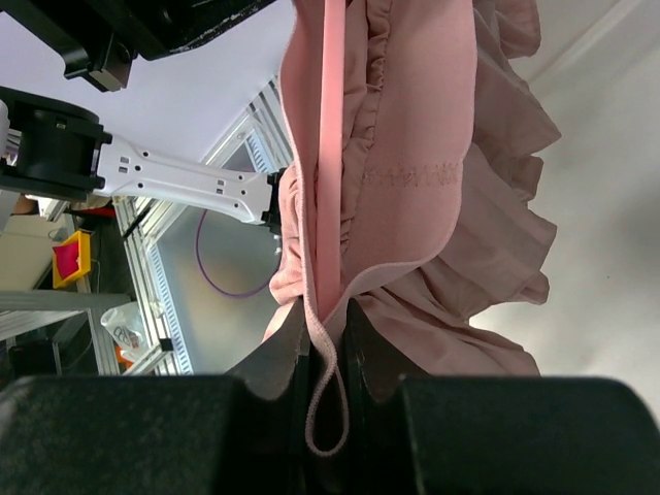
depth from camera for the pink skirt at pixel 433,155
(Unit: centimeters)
It's roughly 15.3 cm from the lens.
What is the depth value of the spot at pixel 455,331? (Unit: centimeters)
It's 19.8 cm away.
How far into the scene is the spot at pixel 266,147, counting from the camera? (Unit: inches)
Looks like 29.9 in.
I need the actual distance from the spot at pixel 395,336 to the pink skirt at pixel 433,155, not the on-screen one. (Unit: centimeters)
About 7.3 cm.
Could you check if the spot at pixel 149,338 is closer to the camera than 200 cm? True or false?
true
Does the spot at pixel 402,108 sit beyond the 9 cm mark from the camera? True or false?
true
